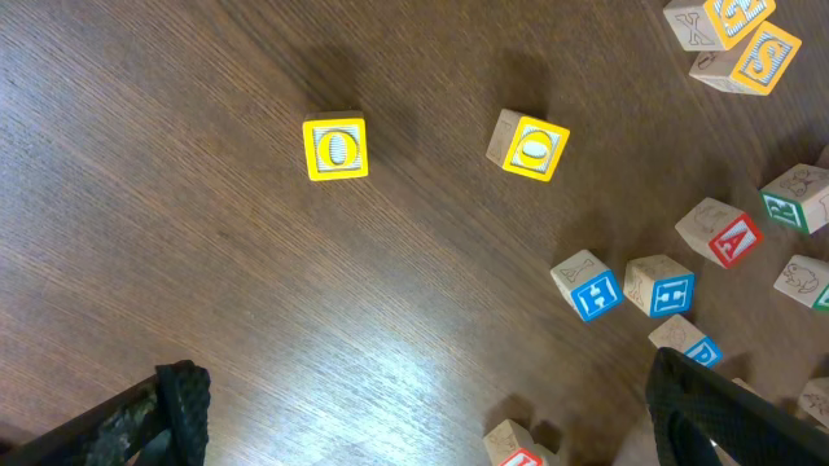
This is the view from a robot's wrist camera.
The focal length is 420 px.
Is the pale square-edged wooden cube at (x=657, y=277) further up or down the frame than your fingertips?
up
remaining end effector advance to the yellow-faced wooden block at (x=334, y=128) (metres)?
0.138 m
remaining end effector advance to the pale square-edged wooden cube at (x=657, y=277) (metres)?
0.168 m
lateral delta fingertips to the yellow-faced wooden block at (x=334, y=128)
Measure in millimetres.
39 mm left
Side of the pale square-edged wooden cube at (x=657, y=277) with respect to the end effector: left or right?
right
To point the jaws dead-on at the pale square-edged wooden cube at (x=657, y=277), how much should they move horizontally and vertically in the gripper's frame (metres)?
0.162 m right; 0.077 m down
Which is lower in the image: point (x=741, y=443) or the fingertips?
point (x=741, y=443)
